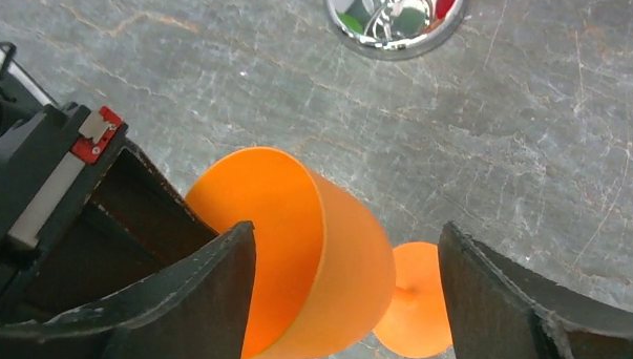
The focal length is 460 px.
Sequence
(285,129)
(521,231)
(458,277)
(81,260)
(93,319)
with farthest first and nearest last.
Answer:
1. (285,129)
2. (521,231)
3. (81,260)
4. (458,277)
5. (93,319)

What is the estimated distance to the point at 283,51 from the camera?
1.582 feet

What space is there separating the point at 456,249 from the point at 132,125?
0.459 meters

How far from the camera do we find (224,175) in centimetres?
20.4

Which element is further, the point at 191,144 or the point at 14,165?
the point at 191,144

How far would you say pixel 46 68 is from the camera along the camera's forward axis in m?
0.552

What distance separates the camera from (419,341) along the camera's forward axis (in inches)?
11.28

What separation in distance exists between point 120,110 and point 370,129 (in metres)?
0.278

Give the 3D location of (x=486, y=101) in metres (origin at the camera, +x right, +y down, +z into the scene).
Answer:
(0.162, -0.074, 0.420)

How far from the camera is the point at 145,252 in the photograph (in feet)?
0.580

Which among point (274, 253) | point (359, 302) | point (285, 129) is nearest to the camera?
point (359, 302)

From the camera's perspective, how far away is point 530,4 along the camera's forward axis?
428 millimetres

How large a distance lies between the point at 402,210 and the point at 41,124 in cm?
32.9

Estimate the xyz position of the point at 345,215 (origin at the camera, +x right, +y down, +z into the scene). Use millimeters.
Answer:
(12, 14, 179)

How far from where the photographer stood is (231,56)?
0.496 m

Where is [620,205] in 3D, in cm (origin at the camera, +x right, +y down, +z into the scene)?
(26.6, 2.3, 37.4)

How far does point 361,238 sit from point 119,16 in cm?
48.4

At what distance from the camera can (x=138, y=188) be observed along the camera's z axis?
17.7cm

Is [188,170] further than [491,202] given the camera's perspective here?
Yes

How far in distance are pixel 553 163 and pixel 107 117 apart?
372mm

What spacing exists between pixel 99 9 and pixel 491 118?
46.4cm

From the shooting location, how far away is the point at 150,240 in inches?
7.04

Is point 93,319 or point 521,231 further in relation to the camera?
point 521,231
